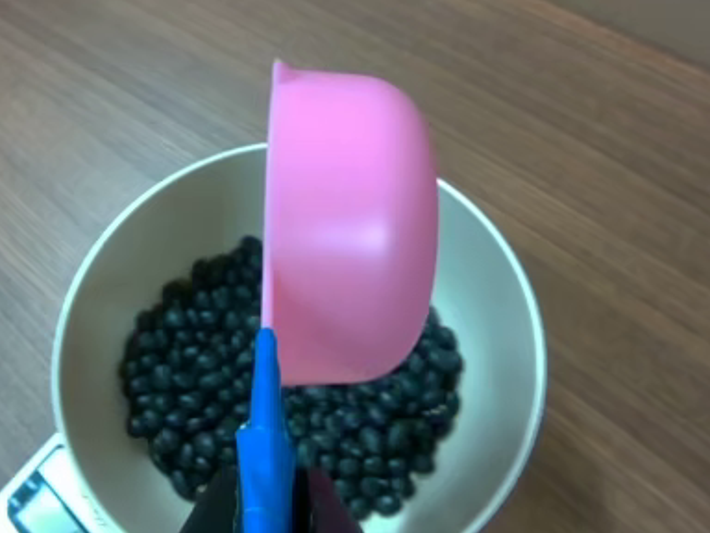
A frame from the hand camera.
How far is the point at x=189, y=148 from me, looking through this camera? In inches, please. 14.8 inches
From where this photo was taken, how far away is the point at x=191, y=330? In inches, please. 9.7 inches
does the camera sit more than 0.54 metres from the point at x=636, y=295 No
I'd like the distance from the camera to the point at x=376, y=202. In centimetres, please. 11.4 centimetres
